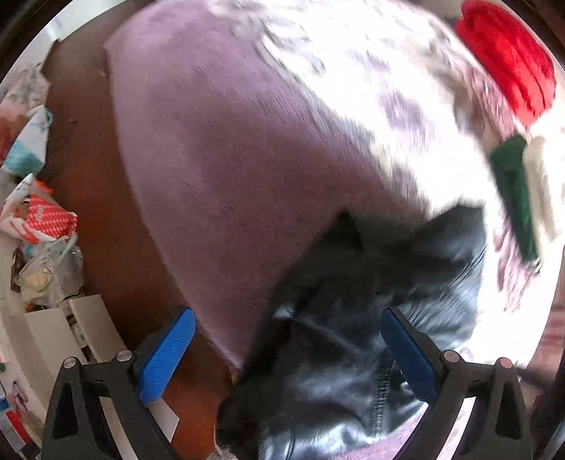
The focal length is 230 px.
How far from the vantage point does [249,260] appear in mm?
223

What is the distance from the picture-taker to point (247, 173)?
0.775 feet

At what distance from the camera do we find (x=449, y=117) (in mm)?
308

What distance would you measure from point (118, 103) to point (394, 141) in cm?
40.4

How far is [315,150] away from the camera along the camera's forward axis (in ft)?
0.827

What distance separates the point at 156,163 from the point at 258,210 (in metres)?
0.133

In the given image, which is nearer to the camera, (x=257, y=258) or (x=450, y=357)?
(x=450, y=357)

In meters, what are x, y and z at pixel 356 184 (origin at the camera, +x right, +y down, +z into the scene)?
(0.088, -0.055, 0.256)

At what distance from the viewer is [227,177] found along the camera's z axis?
0.233 meters

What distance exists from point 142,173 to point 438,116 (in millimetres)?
472

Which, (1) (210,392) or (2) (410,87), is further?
(1) (210,392)

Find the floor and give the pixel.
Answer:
[88,175]

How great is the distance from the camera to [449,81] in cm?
35.0

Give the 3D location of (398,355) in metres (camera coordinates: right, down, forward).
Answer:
(0.055, 0.058, 0.084)

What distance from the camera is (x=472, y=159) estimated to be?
11.62 inches

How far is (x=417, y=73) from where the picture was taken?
32.0 centimetres

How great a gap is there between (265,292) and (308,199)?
0.108m

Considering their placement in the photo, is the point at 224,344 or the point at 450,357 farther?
the point at 224,344

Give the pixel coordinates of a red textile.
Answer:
(506, 56)
